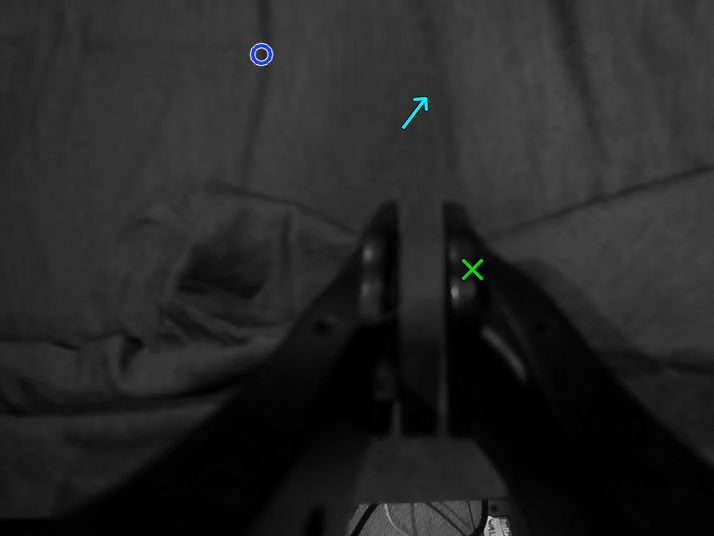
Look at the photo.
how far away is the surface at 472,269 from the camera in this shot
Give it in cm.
~9.0 cm.
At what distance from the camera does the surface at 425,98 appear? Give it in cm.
~17.7 cm.
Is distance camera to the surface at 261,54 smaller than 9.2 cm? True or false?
False.
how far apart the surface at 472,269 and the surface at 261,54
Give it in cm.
~15.0 cm.
